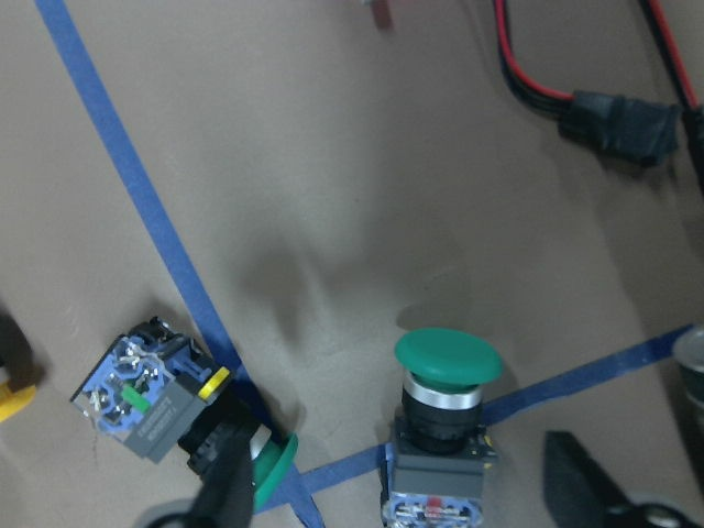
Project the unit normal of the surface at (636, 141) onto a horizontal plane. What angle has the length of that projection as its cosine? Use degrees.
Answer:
84
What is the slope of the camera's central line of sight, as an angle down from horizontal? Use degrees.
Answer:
80
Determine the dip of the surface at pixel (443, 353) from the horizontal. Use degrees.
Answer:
76
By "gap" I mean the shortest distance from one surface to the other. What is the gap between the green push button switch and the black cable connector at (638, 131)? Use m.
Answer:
0.08
